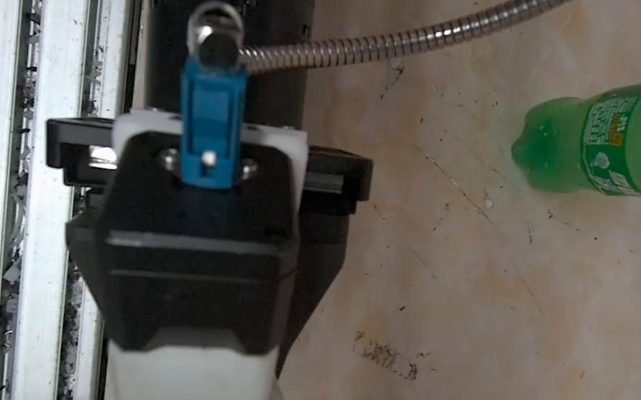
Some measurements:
In the real scene, the spot at pixel [458, 90] and the spot at pixel [270, 341] are separated by 0.29 meters, point to point.
From where the picture was taken, the spot at pixel [18, 163] is about 0.26 meters away.
The spot at pixel [270, 341] lies at roughly 0.09 meters from the camera.
The distance from the camera to the spot at pixel [458, 90] minus the distance to the spot at pixel [134, 217] comes out to 0.27 meters.
In camera coordinates, the spot at pixel [590, 309] has a depth of 0.39 meters.
